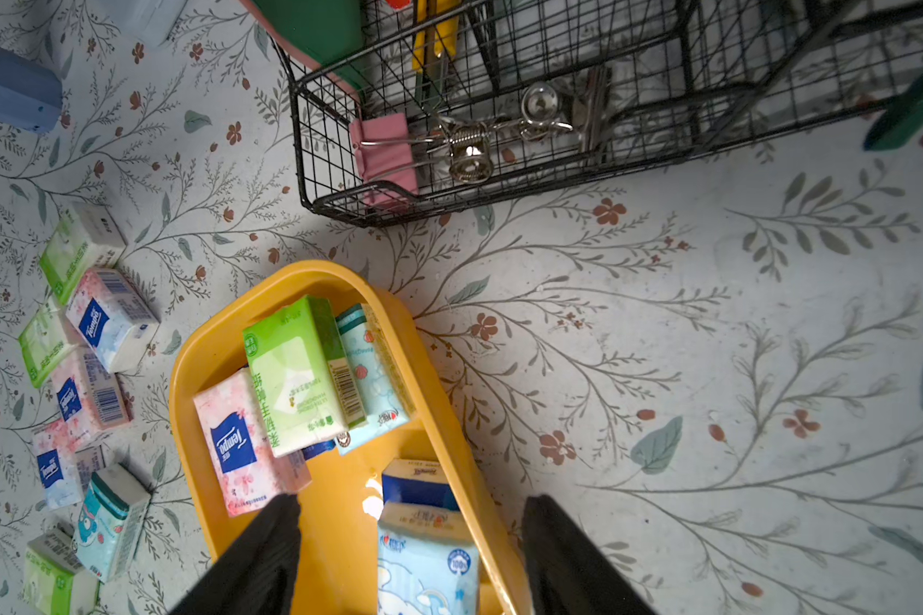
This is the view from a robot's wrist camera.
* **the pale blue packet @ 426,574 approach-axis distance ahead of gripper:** 0.043 m
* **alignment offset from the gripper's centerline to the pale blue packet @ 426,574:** Right by 0.005 m / down by 0.103 m
